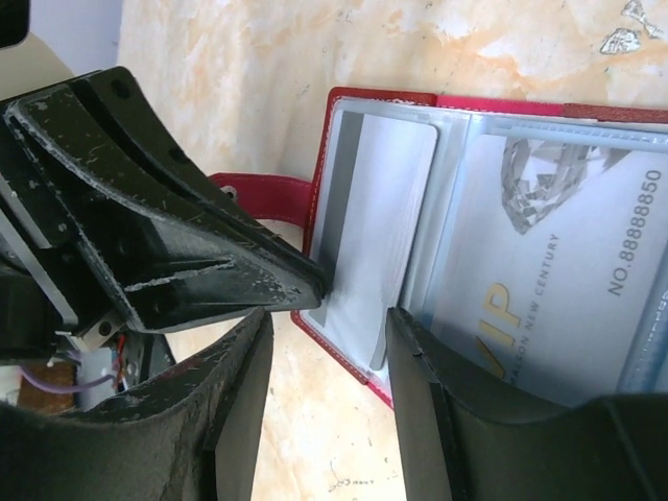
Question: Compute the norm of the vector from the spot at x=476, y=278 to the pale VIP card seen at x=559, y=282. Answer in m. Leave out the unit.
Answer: 0.024

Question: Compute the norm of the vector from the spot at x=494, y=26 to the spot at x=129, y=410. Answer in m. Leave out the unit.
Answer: 0.131

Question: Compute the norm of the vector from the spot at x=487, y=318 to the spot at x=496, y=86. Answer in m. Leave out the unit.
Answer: 0.066

